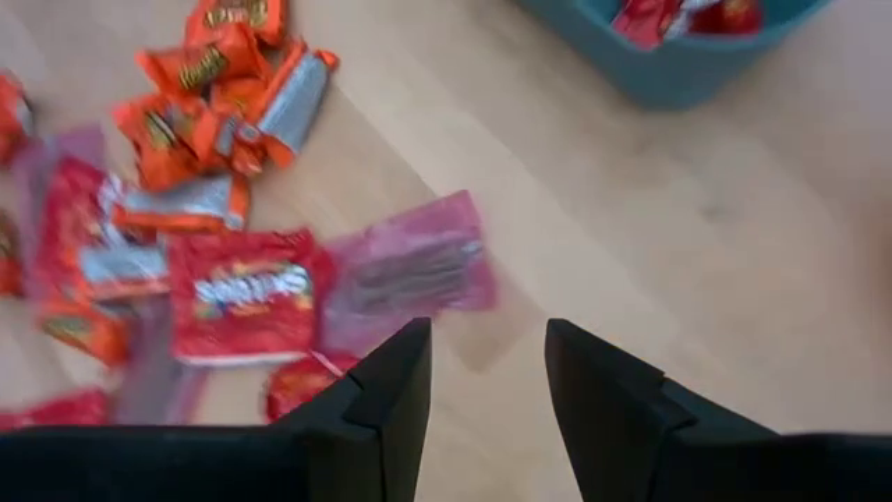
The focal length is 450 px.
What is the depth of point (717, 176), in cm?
23.3
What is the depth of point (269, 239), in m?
0.255
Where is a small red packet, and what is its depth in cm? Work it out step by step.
Location: (252, 279)
Edges: (173, 301), (325, 294)
Size in the image = √((325 − 173)² + (301 − 294)²) = 152 px
Physical size ≈ 8.6 cm
Depth = focal length × physical size / size in the image = 450 × 8.6 / 152 = 25.5 cm
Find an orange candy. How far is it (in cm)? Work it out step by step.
Location: (184, 69)
Edges: (147, 76), (257, 47)
Size in the image = √((257 − 147)² + (76 − 47)²) = 114 px
Physical size ≈ 6.8 cm
Depth = focal length × physical size / size in the image = 450 × 6.8 / 114 = 26.8 cm
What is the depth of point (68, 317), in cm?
25.6
